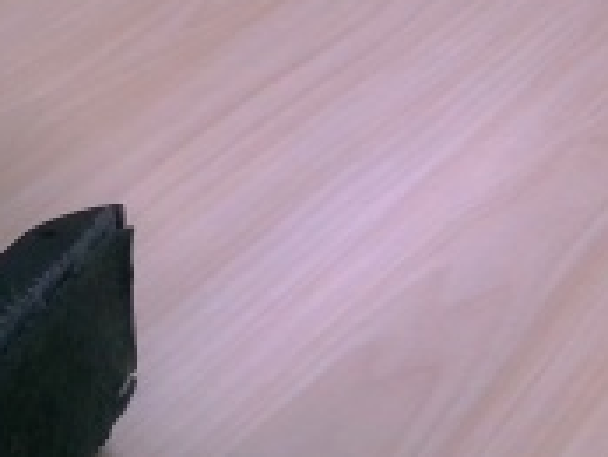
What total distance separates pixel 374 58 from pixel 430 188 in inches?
2.83

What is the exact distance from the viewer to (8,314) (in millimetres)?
73

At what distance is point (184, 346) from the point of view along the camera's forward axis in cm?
27.1

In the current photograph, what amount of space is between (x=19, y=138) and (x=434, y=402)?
0.641 feet

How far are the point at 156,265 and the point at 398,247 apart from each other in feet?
0.30

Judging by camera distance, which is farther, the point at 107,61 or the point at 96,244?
the point at 107,61

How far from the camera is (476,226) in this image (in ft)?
0.95

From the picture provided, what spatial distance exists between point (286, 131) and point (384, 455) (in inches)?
5.34

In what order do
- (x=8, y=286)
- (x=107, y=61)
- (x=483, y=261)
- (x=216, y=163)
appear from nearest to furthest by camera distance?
1. (x=8, y=286)
2. (x=483, y=261)
3. (x=216, y=163)
4. (x=107, y=61)

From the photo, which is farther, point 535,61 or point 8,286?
point 535,61

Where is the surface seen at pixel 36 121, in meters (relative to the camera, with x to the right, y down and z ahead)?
(-0.109, -0.044, 0.322)

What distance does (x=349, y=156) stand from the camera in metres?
0.31

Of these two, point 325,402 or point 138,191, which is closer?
point 325,402

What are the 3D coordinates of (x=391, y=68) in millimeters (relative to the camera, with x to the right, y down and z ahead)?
(39, -70, 332)

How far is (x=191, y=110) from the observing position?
0.32 m

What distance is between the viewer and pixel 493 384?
0.853ft

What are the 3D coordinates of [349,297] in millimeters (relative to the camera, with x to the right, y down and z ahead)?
(17, 25, 278)

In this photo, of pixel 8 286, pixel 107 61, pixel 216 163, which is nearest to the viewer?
pixel 8 286

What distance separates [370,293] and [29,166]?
0.475 ft

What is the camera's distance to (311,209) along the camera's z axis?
297 mm

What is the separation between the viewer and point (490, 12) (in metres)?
0.35

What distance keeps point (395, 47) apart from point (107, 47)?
12.8cm

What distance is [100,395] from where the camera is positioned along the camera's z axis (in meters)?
0.09
